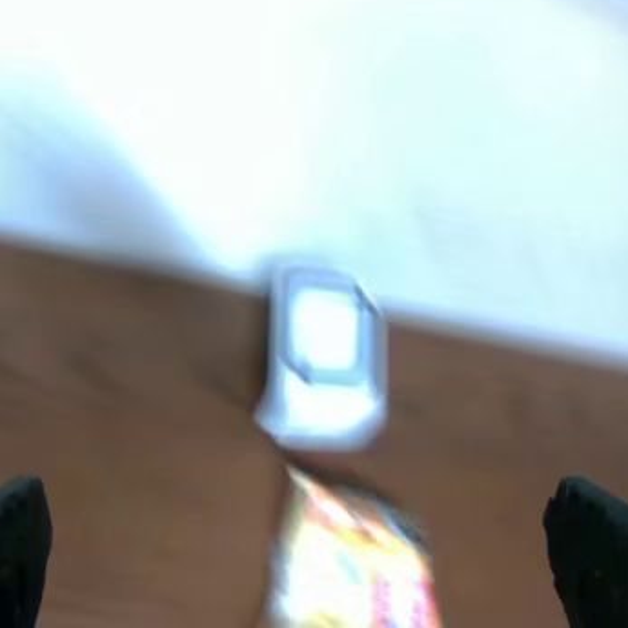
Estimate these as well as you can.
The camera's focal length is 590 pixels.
- Which vertical image direction should the gripper follow to line up with the bag @ (357, 559)?
- Down.
- In the photo, do the fingertips sit to the right or to the left of the bag @ (357, 559)?
- Left.
- How far should the scanner @ (324, 348) move left/right, up/down and forward/back, in the camera's frame, to reach where the bag @ (357, 559) is? (Unit: inches)
- Right by 0.9 inches, down by 6.1 inches, back by 2.0 inches.
